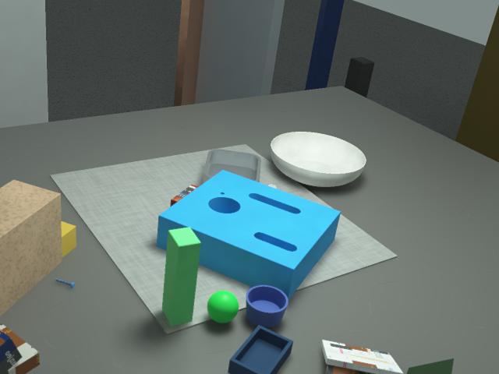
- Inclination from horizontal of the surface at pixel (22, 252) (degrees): 90
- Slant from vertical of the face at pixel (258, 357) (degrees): 90
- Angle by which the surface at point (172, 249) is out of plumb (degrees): 0
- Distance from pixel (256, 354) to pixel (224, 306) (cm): 7.0
